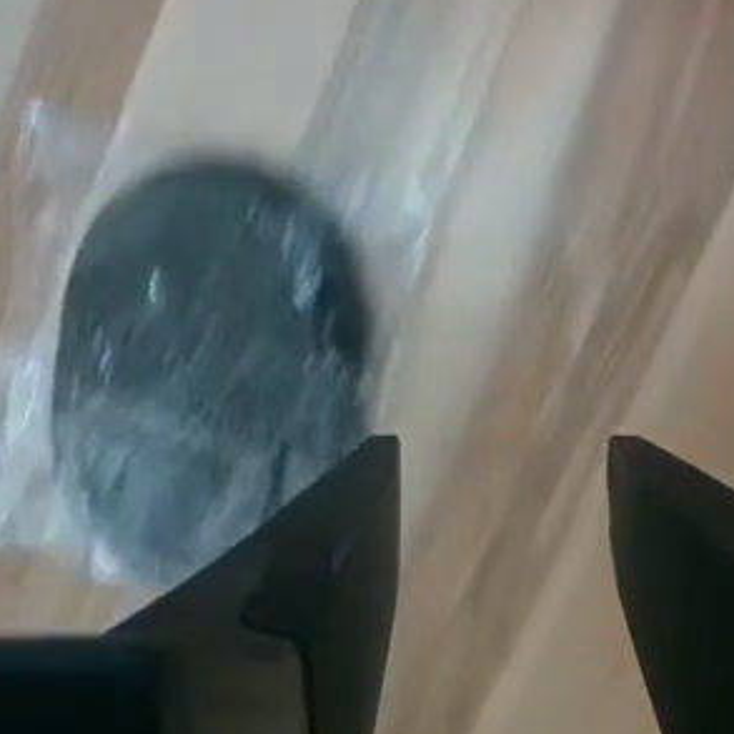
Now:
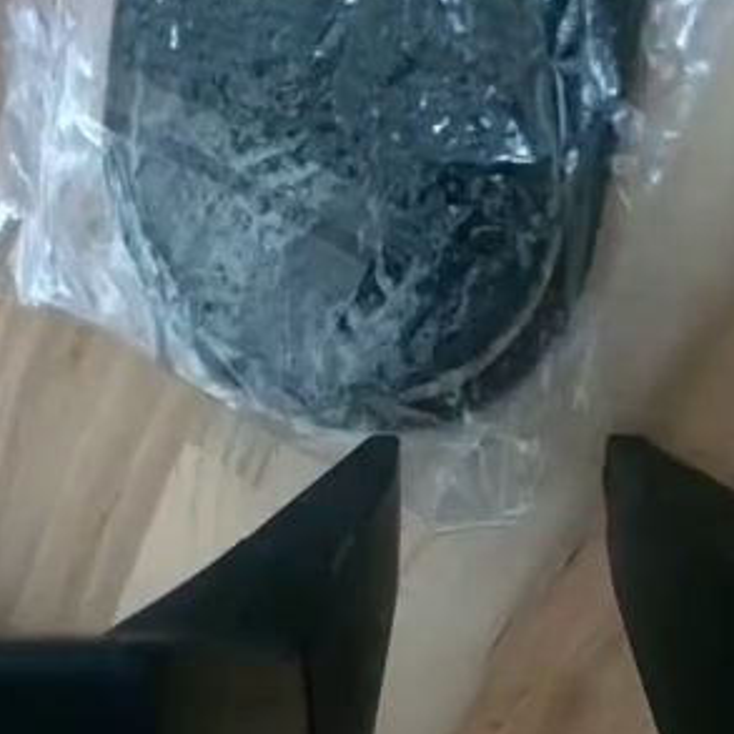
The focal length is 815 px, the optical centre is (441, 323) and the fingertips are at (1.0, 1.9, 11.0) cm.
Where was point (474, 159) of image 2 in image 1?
[283, 412]
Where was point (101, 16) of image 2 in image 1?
[50, 341]
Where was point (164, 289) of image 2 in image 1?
[92, 516]
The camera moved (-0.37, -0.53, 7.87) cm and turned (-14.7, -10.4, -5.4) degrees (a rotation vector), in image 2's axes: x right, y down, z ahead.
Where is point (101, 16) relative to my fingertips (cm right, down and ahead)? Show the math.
Match in image 1: (50, 341)
Lens distortion: small
Corrected for the turn = (50, 341) rotated by (14.7, 10.4, 5.4) degrees = (220, 105)
Shift in x = 220 - 101 = 119 px
Pixels from centre = 220 - 441 = -221 px
Depth = (focal length * move right - pixels from centre * move ahead) / shift = (815 * (-0.37) - (-221) * 7.87) / 119 = (-301.55 - (-1739.27)) / 119 = 1437.72 / 119 = 12.1 cm
Right of the camera = (x - centre x) * depth / focal length = (101 - 441) * 12.1 / 815 = -5.0 cm
Down from the camera = (y - centre y) * depth / focal length = (16 - 323) * 12.1 / 815 = -4.6 cm
Offset = (right, down, depth) - fingertips = (-5.0, -4.6, 12.1) - (1.0, 1.9, 11.0) = (-6.0, -6.5, 1.1) cm
Between the fingers? no
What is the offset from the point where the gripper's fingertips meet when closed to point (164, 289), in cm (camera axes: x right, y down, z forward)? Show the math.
Match in image 1: (92, 516)
Lens distortion: small
Corrected for the turn = (92, 516) rotated by (14.7, 10.4, 5.4) degrees = (256, 274)
Shift in x = 256 - 164 = 92 px
Pixels from centre = 256 - 441 = -185 px
Depth = (focal length * move right - pixels from centre * move ahead) / shift = (815 * (-0.37) - (-185) * 7.87) / 92 = (-301.55 - (-1455.95)) / 92 = 1154.4 / 92 = 12.5 cm
Right of the camera = (x - centre x) * depth / focal length = (164 - 441) * 12.5 / 815 = -4.2 cm
Down from the camera = (y - centre y) * depth / focal length = (289 - 323) * 12.5 / 815 = -0.5 cm
Offset = (right, down, depth) - fingertips = (-4.2, -0.5, 12.5) - (1.0, 1.9, 11.0) = (-5.2, -2.4, 1.5) cm
Between the fingers? no
